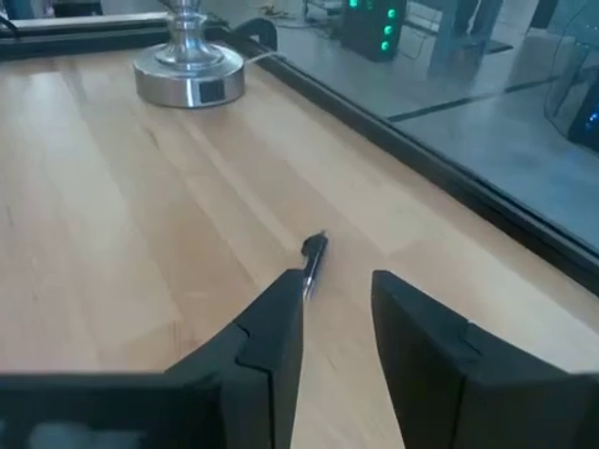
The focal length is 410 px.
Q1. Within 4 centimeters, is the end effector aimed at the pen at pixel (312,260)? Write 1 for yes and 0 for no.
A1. 0

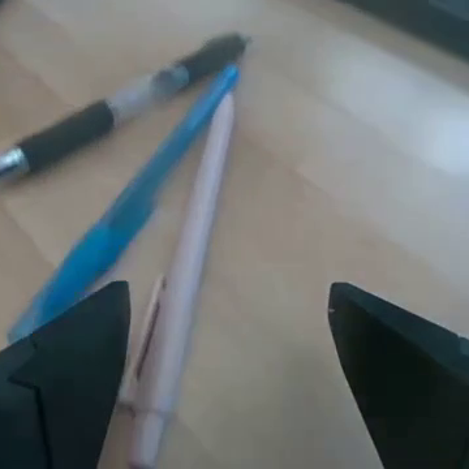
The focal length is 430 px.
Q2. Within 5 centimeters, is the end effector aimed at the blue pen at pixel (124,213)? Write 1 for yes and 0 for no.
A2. 1

